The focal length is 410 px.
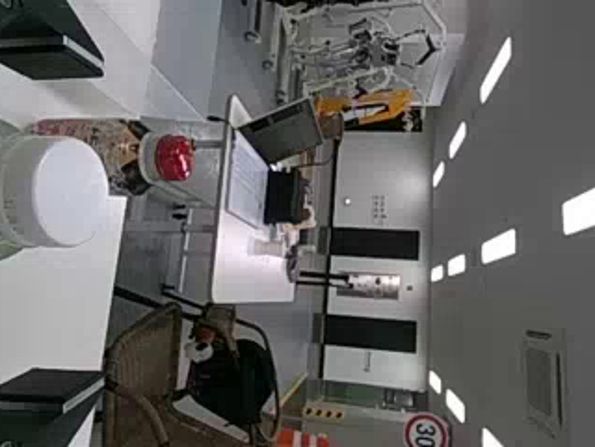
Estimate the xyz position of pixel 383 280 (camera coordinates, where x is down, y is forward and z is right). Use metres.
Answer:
(1.174, 8.366, 1.784)

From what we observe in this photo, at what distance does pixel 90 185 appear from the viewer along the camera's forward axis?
0.502 feet

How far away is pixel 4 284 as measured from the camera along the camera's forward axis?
329mm

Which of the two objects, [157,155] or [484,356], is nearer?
[157,155]

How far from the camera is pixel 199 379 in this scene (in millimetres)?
1613

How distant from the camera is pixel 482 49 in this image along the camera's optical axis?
229.88 inches

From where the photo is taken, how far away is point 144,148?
12.70 inches

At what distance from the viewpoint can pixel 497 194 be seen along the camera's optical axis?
4.891 meters

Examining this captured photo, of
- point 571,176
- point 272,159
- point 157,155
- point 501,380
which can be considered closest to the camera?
point 157,155

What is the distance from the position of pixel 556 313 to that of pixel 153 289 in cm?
321.8

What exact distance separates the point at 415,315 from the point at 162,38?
27.558 ft

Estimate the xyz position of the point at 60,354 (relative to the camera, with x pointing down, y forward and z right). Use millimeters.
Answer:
(129, 396, -234)

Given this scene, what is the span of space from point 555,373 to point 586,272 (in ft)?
3.104

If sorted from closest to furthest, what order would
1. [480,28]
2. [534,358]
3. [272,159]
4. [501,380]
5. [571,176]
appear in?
[272,159] → [571,176] → [534,358] → [501,380] → [480,28]

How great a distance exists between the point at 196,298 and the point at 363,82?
12.543 feet

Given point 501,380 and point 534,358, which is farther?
point 501,380

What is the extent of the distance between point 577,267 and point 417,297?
5.310 m

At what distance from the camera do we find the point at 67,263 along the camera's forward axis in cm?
39.7

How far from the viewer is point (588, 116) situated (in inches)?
120.51

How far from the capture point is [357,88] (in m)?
5.228

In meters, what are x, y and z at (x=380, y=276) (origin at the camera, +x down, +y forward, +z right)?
(1.096, 8.365, 1.706)

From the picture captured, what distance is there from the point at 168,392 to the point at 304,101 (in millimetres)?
1107
